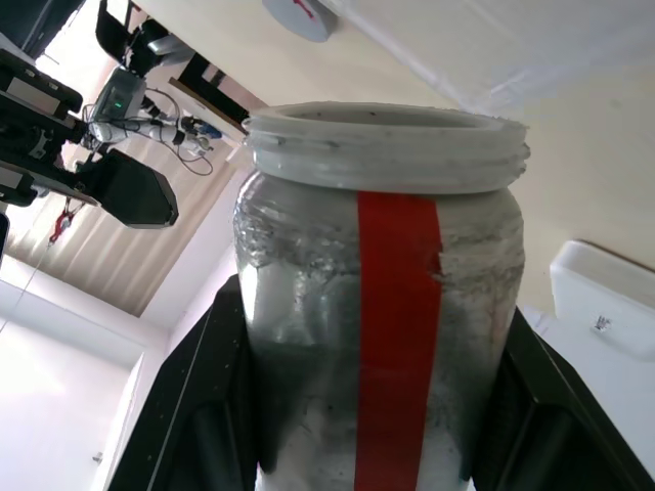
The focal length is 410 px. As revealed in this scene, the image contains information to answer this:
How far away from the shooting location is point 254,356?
65 mm

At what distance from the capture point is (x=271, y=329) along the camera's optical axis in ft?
0.199

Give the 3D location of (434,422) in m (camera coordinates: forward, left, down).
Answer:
(0.061, -0.016, 0.027)

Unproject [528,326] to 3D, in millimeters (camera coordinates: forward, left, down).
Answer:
(70, -35, 14)

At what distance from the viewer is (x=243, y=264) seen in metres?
0.064

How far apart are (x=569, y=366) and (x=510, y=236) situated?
24 millimetres

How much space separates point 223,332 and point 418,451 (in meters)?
0.036

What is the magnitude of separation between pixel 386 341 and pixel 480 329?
1.4 centimetres

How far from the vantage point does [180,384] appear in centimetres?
5.8

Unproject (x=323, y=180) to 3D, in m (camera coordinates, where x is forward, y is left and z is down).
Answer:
(0.057, 0.000, -0.009)

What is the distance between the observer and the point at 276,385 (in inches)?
2.47

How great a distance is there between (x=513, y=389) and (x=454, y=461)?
16 millimetres

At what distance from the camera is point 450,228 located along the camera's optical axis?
0.055 metres

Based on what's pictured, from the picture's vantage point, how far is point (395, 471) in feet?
0.206

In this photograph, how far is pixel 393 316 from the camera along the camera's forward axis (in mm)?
56

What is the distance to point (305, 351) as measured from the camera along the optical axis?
2.32 inches

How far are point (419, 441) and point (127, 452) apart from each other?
42mm

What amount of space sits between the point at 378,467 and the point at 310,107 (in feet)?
0.204
